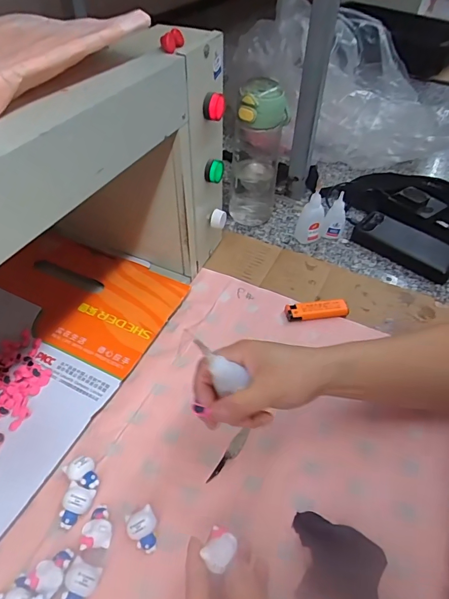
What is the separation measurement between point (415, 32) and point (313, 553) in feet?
3.48

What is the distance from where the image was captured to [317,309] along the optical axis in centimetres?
52.1

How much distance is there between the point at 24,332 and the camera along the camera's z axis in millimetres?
487

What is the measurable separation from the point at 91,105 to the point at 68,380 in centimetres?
28.2

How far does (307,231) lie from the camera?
0.63m

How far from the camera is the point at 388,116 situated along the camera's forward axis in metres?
0.73

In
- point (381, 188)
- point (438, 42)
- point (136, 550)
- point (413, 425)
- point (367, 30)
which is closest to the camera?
point (136, 550)

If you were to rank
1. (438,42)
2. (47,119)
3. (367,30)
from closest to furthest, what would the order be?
(47,119), (367,30), (438,42)

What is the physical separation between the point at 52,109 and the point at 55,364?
0.28 metres

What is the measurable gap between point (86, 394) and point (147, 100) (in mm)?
298

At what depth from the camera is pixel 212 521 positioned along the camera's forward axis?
36.6 cm

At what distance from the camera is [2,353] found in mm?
461

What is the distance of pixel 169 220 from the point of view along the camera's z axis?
1.641 ft

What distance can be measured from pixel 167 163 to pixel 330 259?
0.30m

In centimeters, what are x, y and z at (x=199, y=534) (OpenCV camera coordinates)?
(-2.2, 20.7, 35.5)

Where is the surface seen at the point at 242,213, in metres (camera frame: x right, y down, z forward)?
(0.031, -0.146, 0.685)

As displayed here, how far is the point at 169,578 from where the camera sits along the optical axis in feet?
1.08

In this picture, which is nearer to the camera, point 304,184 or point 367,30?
point 304,184

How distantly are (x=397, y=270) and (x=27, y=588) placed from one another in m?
0.56

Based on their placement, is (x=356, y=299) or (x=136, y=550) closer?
(x=136, y=550)

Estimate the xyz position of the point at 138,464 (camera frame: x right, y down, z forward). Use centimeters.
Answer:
(-8.4, 16.1, 39.3)

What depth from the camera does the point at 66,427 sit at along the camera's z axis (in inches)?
15.96

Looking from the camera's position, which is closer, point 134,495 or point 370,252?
point 134,495
